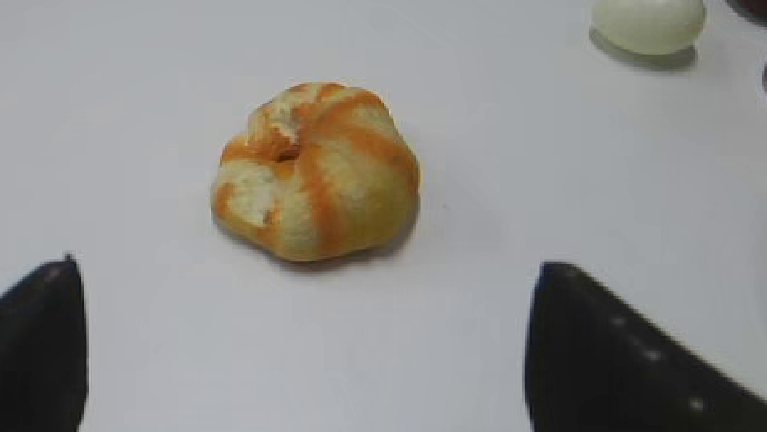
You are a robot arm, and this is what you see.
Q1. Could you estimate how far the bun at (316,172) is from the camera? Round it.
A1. 40 cm

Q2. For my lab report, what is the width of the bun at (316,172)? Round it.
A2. 10 cm

